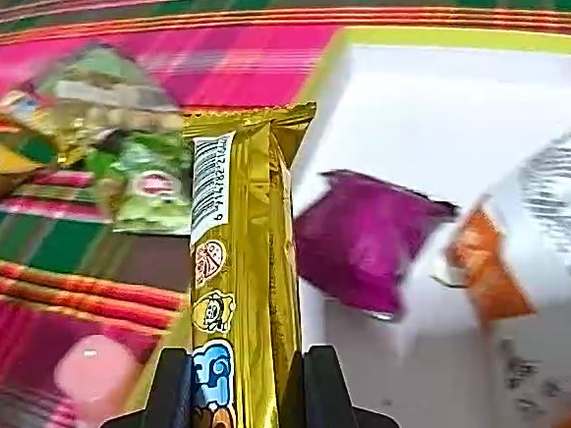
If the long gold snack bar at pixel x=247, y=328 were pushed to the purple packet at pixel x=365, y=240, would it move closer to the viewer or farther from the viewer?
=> farther
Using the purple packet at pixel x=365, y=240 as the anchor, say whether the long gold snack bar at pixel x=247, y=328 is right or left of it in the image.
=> left
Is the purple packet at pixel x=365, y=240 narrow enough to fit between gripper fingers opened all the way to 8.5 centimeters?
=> yes
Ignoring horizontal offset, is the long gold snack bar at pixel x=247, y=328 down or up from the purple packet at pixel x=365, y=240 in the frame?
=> down
